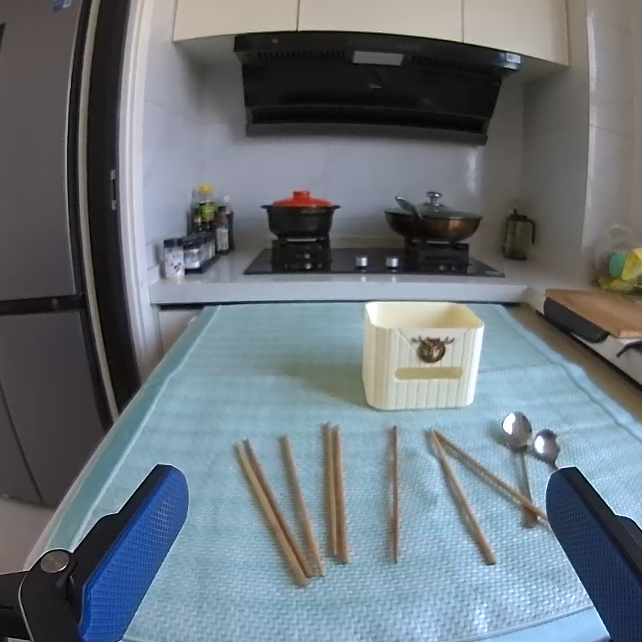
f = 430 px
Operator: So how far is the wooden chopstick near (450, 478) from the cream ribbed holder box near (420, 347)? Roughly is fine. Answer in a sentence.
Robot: Going straight from the wooden chopstick near (450, 478) to the cream ribbed holder box near (420, 347) covers 19 centimetres.
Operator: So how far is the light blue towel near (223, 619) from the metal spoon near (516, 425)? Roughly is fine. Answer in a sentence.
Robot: Going straight from the light blue towel near (223, 619) to the metal spoon near (516, 425) covers 42 centimetres.
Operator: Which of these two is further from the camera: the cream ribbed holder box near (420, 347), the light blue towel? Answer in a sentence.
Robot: In this photo, of the cream ribbed holder box near (420, 347) and the light blue towel, the more distant one is the cream ribbed holder box.
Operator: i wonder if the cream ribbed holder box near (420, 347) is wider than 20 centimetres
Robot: no
